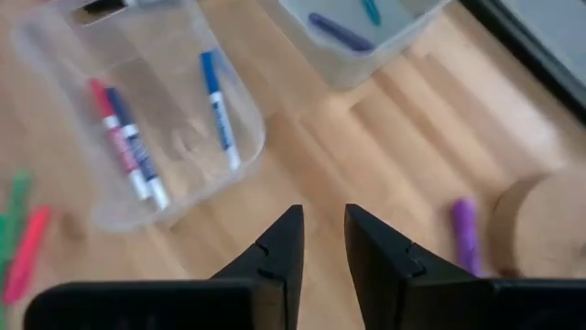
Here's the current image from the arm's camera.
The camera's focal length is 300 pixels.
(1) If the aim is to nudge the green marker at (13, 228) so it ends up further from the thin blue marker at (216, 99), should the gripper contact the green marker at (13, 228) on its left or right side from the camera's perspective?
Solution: Right.
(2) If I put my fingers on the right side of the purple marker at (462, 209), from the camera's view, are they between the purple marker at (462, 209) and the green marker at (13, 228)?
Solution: No.
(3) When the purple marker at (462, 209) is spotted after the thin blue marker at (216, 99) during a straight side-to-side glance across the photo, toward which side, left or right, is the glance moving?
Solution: Right.
